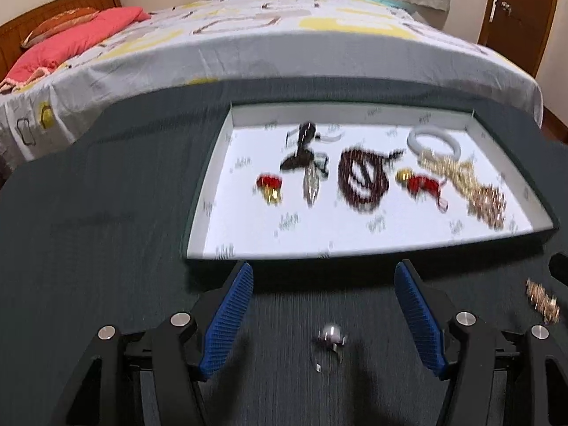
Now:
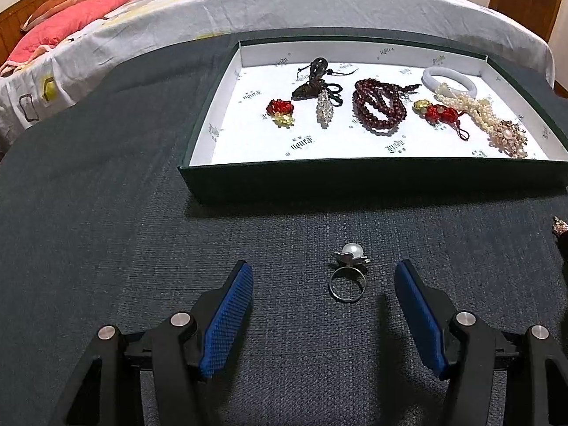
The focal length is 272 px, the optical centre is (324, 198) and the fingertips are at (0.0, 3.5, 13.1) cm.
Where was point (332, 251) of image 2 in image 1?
[314, 330]
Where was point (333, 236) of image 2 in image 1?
[315, 317]
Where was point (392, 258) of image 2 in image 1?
[367, 335]
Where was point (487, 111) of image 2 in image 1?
[469, 175]
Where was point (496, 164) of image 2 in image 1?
[467, 246]
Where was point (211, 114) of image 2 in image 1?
[205, 188]
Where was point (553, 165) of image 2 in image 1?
[527, 235]
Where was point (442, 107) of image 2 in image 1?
[423, 179]
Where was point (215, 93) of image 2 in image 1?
[209, 164]
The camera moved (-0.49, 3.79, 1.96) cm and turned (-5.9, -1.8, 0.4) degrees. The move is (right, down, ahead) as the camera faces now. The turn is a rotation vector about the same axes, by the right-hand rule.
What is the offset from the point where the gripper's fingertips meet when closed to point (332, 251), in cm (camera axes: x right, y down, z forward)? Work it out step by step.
Match in image 1: (314, 330)
Lens distortion: too large to triangulate
Depth ~ 14.7 cm
Right of the camera = (x - centre x) * depth / focal length = (332 - 324) * 14.7 / 272 = 0.4 cm
Down from the camera = (y - centre y) * depth / focal length = (251 - 198) * 14.7 / 272 = 2.9 cm
Offset = (right, down, depth) - fingertips = (0.4, 2.9, 14.7) - (0.0, 3.5, 13.1) = (0.4, -0.6, 1.6) cm
Between the fingers? no
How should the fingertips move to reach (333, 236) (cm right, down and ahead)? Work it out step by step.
Match in image 1: (315, 317)
Lens distortion: too large to triangulate
Depth ~ 15.3 cm
Right of the camera = (x - centre x) * depth / focal length = (333 - 324) * 15.3 / 272 = 0.5 cm
Down from the camera = (y - centre y) * depth / focal length = (236 - 198) * 15.3 / 272 = 2.1 cm
Offset = (right, down, depth) - fingertips = (0.5, 2.1, 15.3) - (0.0, 3.5, 13.1) = (0.5, -1.4, 2.2) cm
Between the fingers? no
